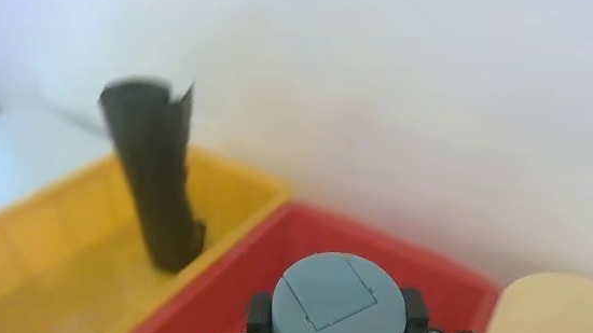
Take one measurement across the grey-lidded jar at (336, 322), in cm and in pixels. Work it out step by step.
Physical size ≈ 4.9 cm
Endpoints: (272, 322), (405, 322)
Size in pixels = 405 − 272 = 133 px
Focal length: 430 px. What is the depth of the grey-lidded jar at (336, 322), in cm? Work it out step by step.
Depth = focal length × physical size / size in pixels = 430 × 4.9 / 133 = 15.8 cm
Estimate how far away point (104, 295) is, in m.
0.356
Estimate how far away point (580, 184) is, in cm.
25.5
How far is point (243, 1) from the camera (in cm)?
32.6
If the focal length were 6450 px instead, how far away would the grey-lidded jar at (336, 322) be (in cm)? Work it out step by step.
Depth = focal length × physical size / size in pixels = 6450 × 4.9 / 133 = 237.6 cm
